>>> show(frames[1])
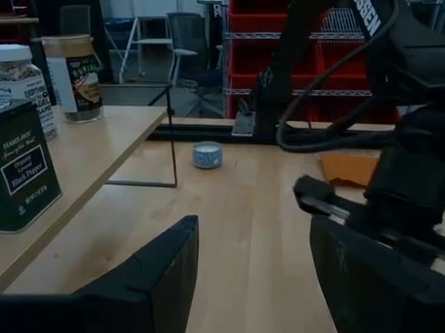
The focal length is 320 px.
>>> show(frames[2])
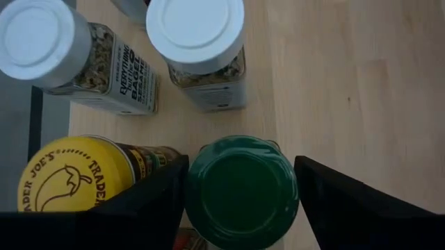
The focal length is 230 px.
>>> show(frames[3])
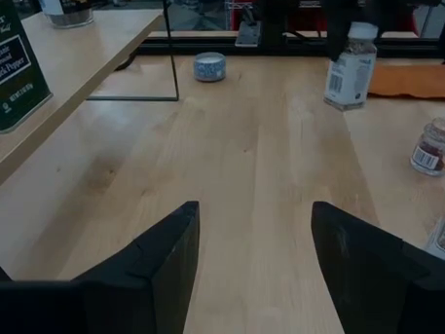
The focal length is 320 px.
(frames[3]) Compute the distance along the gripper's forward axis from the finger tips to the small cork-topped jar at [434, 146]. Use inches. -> 9.9 inches.
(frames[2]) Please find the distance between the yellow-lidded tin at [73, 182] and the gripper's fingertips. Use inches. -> 2.9 inches.
